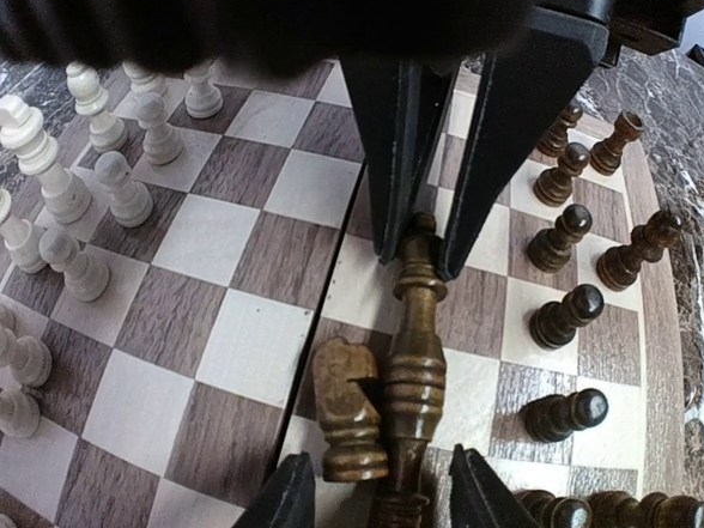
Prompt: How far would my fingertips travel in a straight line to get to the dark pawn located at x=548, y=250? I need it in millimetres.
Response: Around 92 mm, I'd say.

